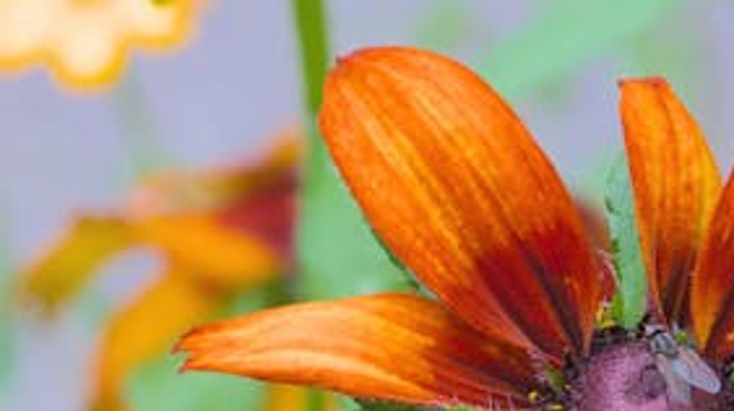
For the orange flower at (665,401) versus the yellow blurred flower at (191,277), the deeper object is the yellow blurred flower.
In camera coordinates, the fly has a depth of 27.3 centimeters.
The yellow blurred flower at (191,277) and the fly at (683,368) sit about 13.3 centimeters from each other.
